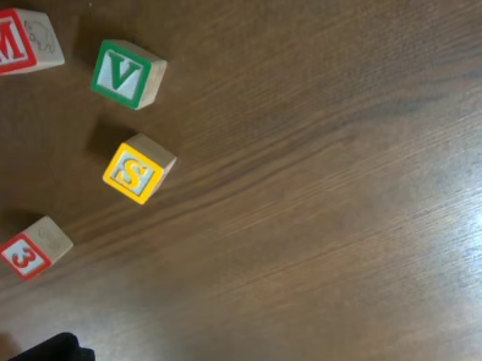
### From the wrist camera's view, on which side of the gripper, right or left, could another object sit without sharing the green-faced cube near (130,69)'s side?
right

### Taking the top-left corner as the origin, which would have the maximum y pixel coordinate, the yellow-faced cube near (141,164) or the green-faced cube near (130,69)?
the yellow-faced cube

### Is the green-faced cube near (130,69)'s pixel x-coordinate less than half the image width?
yes

